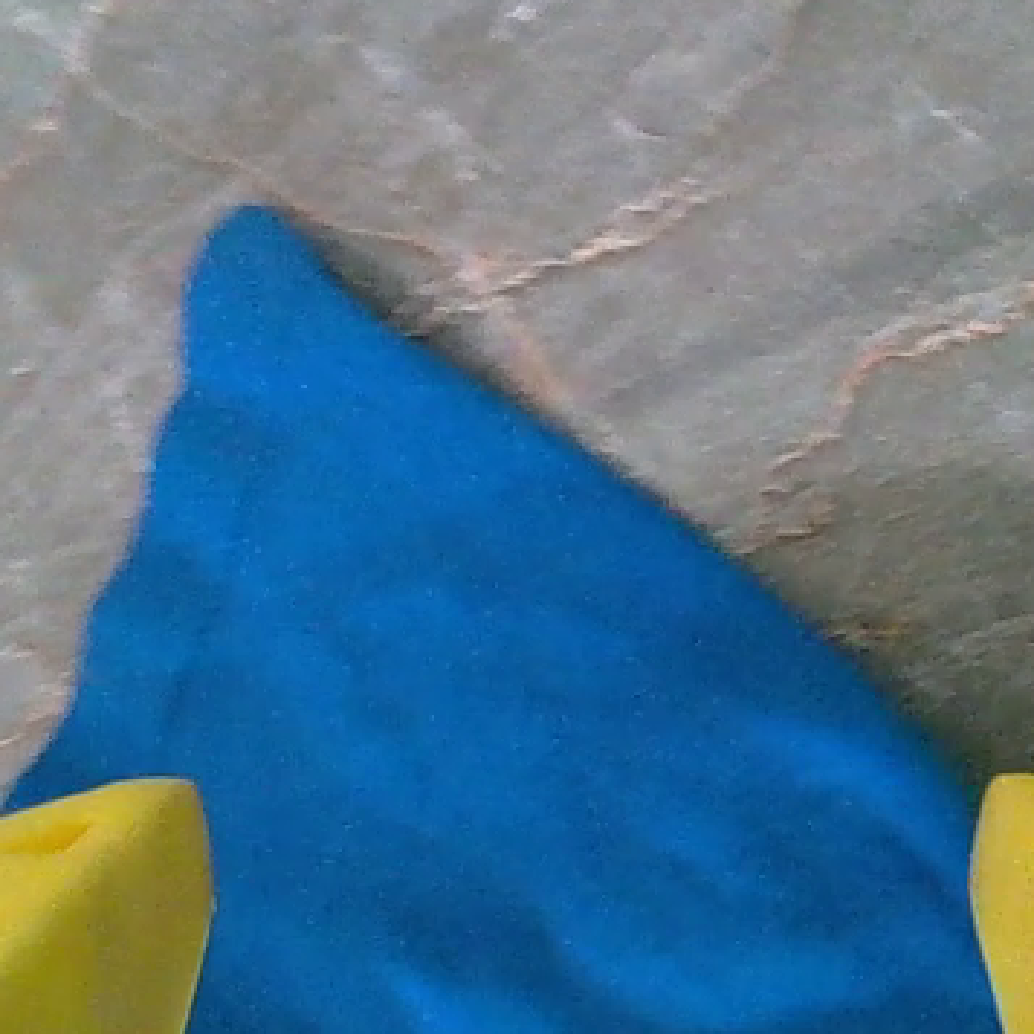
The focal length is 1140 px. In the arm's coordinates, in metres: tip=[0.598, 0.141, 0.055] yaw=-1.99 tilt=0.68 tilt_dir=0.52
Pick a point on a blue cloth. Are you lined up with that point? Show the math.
Blue cloth: at (577, 835)
Going straight down, the gripper lands at: (726, 736)
Error right in the picture ≈ -0.018 m
Error up in the picture ≈ -0.014 m
Picture right, in the arm's axes = (cos(yaw), sin(yaw)) = (cos(-1.99), sin(-1.99)) = (-0.407, -0.913)
Picture up, in the arm's axes = (-sin(yaw), cos(yaw)) = (0.913, -0.407)
Move = error right × picture right + error up × picture up = -0.018 × (-0.407, -0.913) + (-0.014) × (0.913, -0.407) = (-0.005, 0.022) m
Goal = tip + move = (0.598, 0.141) + (-0.005, 0.022) = (0.593, 0.163) m
Length of the move = √((-0.005)² + 0.022²) = 0.023 m
Lined up (within 0.02 m)? 0.023 ≥ 0.02, so no
